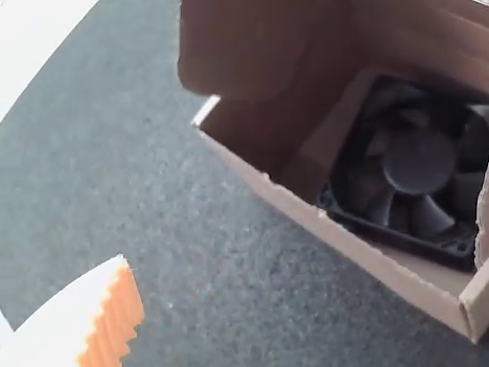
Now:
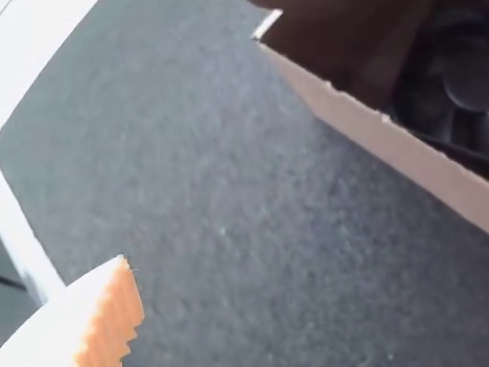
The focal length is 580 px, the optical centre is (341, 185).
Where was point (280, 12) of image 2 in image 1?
[218, 98]
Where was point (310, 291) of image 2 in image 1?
[255, 366]
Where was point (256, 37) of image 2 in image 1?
[195, 123]
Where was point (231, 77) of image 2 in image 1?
[175, 150]
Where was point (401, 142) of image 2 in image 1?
[340, 233]
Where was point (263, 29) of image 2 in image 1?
[202, 116]
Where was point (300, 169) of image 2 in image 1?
[242, 247]
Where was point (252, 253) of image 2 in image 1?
[198, 328]
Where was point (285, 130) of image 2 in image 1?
[228, 206]
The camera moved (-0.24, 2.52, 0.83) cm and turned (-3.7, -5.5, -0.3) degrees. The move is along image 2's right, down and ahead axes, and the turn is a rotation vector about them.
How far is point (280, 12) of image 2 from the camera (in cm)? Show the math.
In image 1: (218, 98)
Lens distortion: too large to triangulate
Depth ≈ 29.7 cm
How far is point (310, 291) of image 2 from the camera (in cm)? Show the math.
In image 1: (255, 366)
Lens distortion: too large to triangulate
Depth ≈ 32.4 cm
